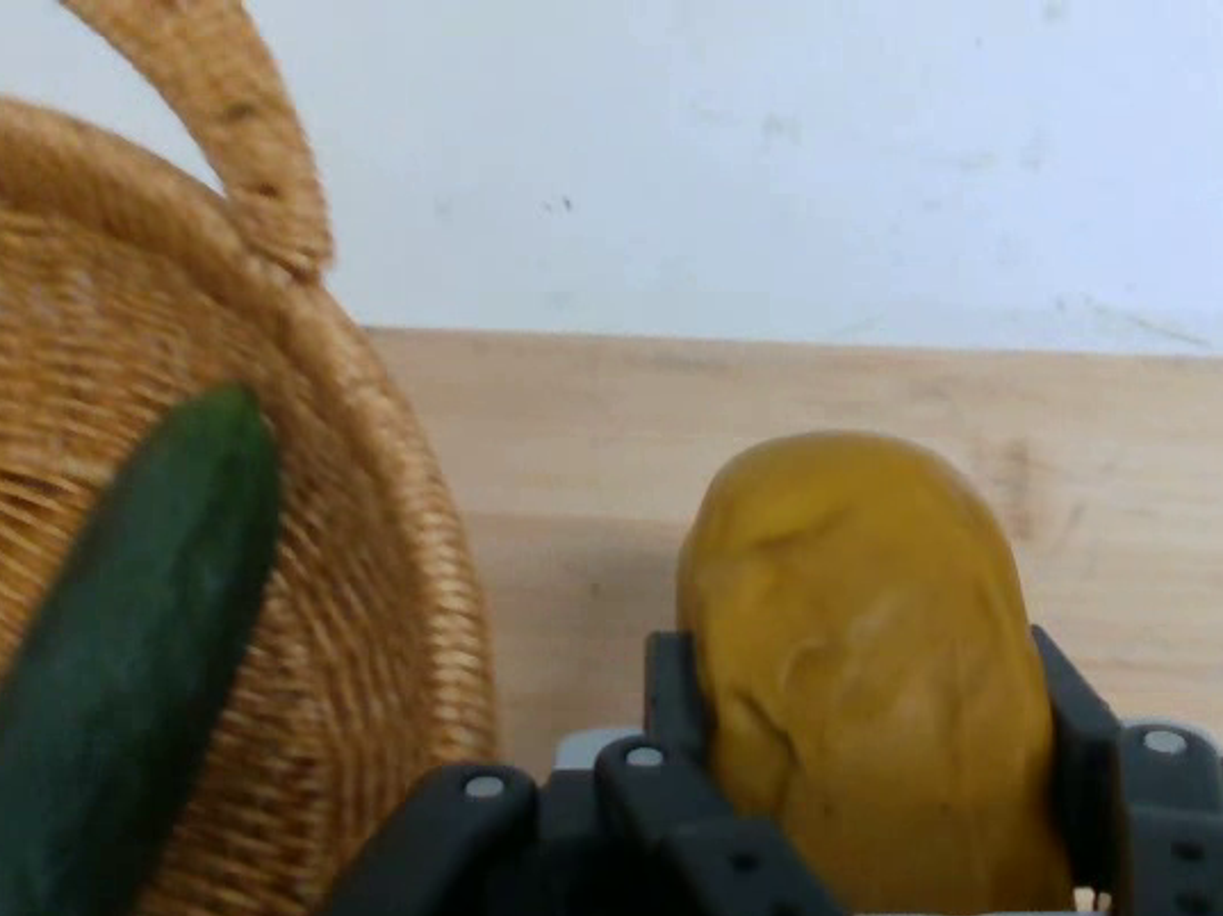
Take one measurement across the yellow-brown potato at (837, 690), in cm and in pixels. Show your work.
Real size ≈ 4.0 cm
Opposite edges: (712, 715), (1034, 651)
Size in the image = √((1034 - 712)² + (715 - 651)²) = 328 px
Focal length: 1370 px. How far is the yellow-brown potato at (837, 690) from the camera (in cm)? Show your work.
Depth = focal length × real size / size in the image = 1370 × 4.0 / 328 = 16.7 cm
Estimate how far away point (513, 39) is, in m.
0.347
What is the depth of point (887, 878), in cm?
15.7
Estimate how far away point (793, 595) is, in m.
0.173
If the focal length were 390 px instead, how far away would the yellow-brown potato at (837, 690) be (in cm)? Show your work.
Depth = focal length × real size / size in the image = 390 × 4.0 / 328 = 4.8 cm
